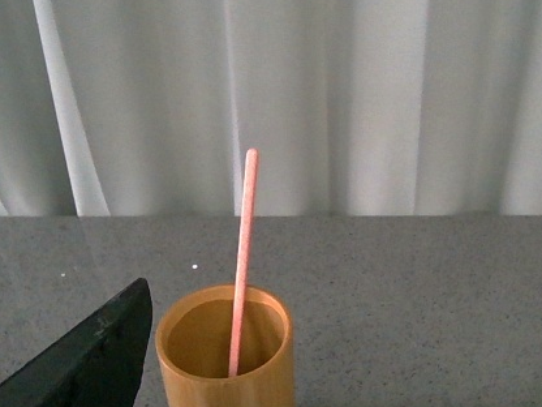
Q1. how far do my fingers have to go to hit the holder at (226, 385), each way
(Unit: cm) Just the number. Positive means right and down and forward.
A1. (-5.4, 16.0, 10.4)

